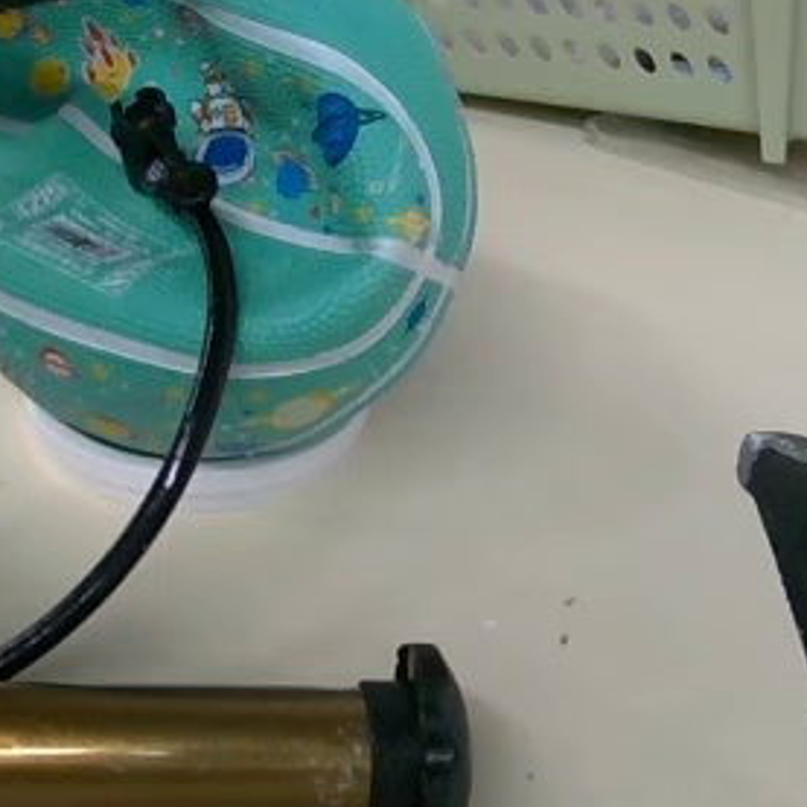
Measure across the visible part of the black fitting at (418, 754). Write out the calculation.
Actual size ≈ 2.0 cm
Edges: (375, 755), (471, 753)
Apparent size = √((471 - 375)² + (755 - 753)²) = 96 px
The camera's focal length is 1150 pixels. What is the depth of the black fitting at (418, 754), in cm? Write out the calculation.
Depth = focal length · actual size / apparent size = 1150 · 2.0 / 96 = 24.0 cm
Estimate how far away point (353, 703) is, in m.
0.252
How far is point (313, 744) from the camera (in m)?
0.246
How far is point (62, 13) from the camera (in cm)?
34.1
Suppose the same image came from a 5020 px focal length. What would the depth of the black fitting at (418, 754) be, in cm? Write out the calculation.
Depth = focal length · actual size / apparent size = 5020 · 2.0 / 96 = 104.6 cm
